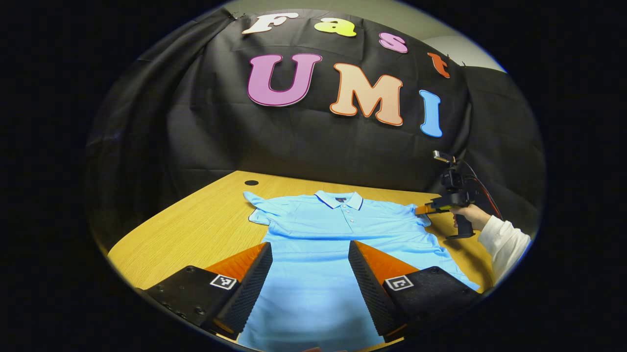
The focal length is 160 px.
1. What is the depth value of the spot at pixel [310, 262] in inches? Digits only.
8.8
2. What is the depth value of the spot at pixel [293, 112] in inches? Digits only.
22.9
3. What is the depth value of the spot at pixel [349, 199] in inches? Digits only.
20.6
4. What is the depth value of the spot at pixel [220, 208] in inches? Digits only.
13.7
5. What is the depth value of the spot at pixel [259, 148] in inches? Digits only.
25.0
